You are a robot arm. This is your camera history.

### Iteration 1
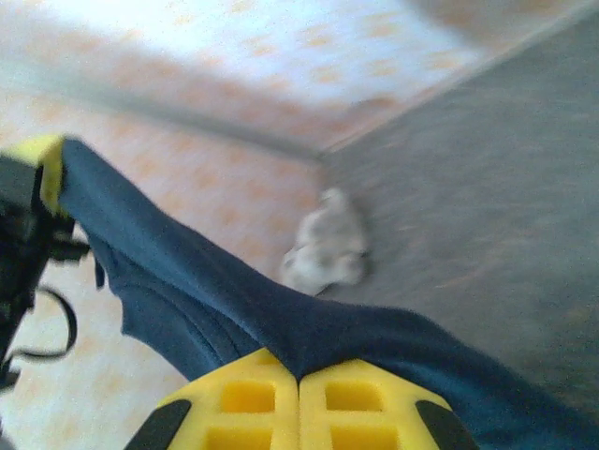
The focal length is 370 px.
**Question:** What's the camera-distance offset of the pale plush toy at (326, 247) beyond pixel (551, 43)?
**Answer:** 9 inches

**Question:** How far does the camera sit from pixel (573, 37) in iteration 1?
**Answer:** 17 inches


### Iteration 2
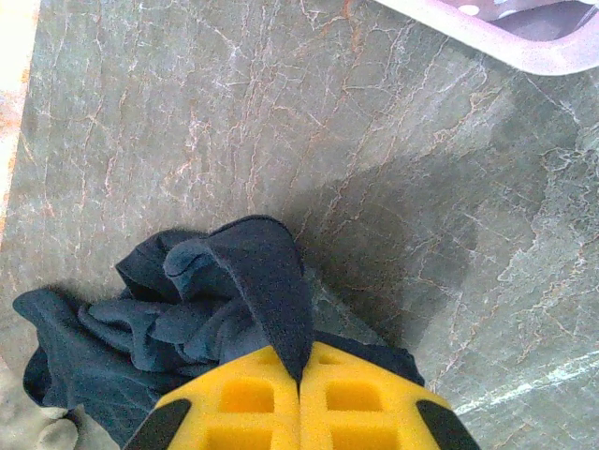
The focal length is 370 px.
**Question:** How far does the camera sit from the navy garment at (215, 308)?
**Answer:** 11 inches


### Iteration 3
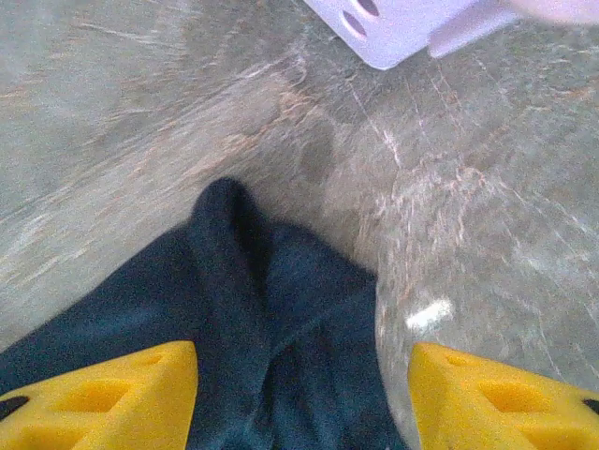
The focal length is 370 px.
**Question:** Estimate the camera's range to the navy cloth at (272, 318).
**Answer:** 5 inches

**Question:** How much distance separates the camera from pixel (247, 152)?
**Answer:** 5 inches


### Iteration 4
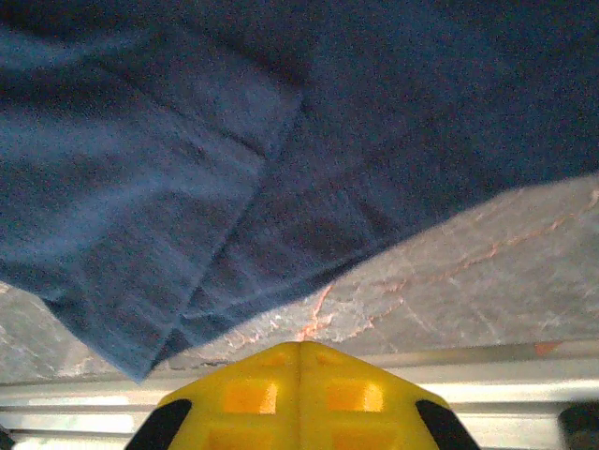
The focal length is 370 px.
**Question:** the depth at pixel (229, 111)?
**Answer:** 4 inches

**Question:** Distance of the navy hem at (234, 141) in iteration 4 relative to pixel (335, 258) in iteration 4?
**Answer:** 2 inches


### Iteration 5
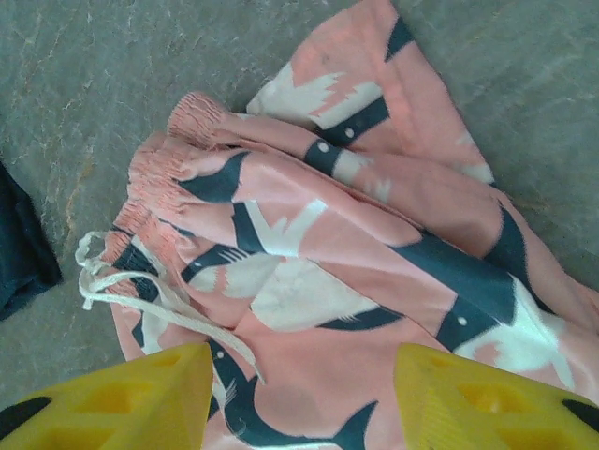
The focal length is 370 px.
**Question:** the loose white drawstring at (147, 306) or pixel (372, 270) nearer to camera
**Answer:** Pixel (372, 270)

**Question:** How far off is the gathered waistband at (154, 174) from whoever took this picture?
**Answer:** 7 inches

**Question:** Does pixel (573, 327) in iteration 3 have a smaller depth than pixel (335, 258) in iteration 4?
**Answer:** No

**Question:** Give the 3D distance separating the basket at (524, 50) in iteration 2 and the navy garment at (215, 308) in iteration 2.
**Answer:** 9 inches

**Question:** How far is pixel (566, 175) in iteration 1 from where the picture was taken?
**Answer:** 16 inches

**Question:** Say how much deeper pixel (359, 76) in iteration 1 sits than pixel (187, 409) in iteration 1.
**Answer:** 22 inches

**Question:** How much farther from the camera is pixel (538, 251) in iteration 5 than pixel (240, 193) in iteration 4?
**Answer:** 1 inch

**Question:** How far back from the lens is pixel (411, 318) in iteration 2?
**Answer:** 9 inches

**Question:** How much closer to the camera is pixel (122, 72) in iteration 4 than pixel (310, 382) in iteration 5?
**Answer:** 4 inches

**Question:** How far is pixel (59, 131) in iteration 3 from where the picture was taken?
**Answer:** 5 inches

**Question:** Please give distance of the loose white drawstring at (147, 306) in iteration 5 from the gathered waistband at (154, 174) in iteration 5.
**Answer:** 4 inches

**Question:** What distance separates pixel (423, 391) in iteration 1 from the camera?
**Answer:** 3 inches

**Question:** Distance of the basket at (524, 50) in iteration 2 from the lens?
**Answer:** 4 inches

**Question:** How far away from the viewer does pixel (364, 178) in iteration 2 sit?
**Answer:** 8 inches

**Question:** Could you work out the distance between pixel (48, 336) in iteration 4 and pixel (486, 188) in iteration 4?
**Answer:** 9 inches

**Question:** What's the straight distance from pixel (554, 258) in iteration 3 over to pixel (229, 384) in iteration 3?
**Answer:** 5 inches

